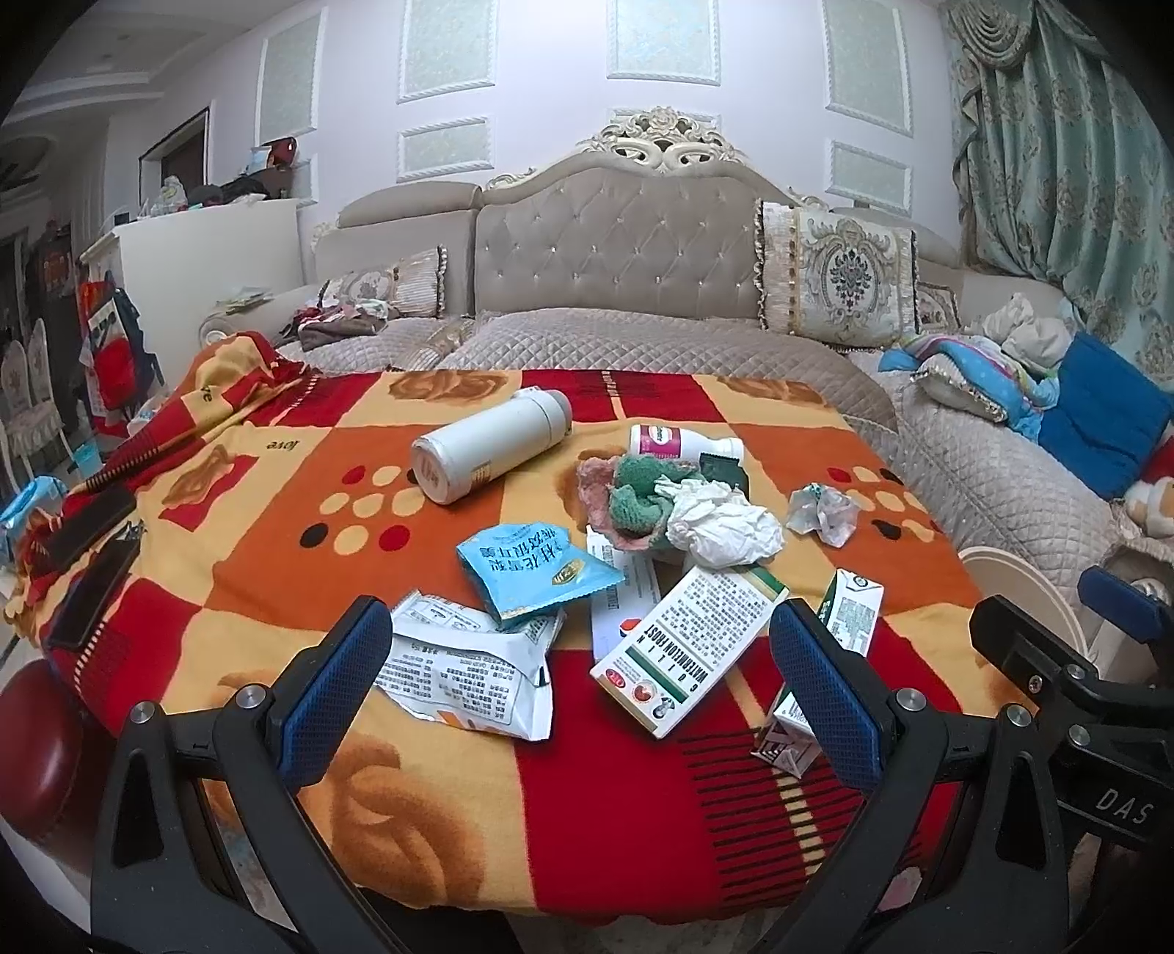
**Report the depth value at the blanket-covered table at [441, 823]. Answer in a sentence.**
From the viewpoint of this photo, the blanket-covered table is 16.3cm away.

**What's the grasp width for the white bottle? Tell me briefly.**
The white bottle has a width of 6.1cm.

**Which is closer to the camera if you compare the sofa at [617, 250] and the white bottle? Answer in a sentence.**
Between the sofa and the white bottle, the one that comes first in depth is the white bottle.

